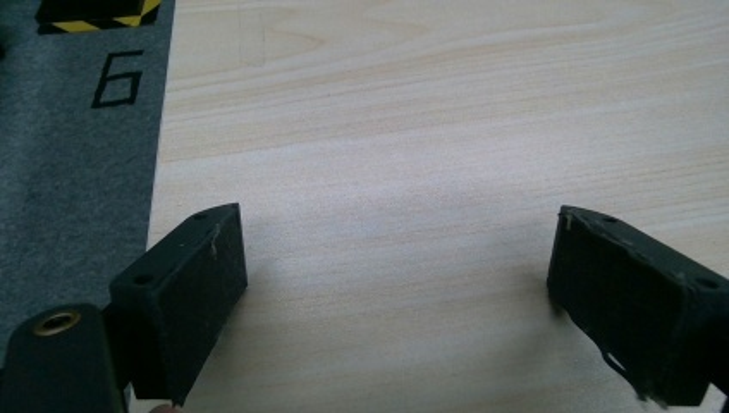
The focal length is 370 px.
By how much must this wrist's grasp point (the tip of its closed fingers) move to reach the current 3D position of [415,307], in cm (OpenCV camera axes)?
(0.4, 2.1, -1.0)

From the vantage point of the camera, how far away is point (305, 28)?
0.493 ft

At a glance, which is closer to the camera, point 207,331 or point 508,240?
point 207,331

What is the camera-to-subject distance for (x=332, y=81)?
13.8cm

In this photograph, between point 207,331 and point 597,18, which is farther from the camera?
point 597,18

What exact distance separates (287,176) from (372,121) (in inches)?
1.38

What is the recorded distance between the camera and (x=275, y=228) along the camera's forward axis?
113 millimetres

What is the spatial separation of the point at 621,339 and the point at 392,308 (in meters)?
0.05

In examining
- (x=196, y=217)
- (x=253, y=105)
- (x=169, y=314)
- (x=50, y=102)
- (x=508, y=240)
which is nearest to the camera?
(x=169, y=314)

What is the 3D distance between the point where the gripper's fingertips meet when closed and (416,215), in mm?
7

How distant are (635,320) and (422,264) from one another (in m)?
0.05

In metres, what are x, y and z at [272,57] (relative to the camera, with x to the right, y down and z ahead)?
(-0.035, -0.057, 0.144)

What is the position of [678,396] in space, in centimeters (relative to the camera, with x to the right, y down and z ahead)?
(5.4, 3.3, 6.3)

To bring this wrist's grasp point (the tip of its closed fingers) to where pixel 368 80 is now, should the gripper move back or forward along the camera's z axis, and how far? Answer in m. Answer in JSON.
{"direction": "forward", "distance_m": 0.025}

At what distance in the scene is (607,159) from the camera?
0.12m

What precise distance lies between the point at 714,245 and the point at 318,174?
11.9 centimetres

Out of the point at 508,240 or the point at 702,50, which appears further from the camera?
the point at 702,50

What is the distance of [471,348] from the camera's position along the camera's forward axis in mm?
98

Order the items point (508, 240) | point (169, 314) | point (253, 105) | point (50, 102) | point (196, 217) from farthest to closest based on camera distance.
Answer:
point (50, 102) > point (253, 105) > point (508, 240) > point (196, 217) > point (169, 314)

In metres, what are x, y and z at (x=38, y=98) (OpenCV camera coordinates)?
(-0.849, -0.280, 0.967)

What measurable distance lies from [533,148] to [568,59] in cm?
4.6

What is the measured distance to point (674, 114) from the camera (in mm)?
128

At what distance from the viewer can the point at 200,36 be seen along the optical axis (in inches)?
5.86

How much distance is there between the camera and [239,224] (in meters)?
0.09

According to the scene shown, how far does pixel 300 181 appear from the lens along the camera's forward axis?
0.12m

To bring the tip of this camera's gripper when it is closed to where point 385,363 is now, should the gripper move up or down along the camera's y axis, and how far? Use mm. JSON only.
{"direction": "down", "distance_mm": 34}

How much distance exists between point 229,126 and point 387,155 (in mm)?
56
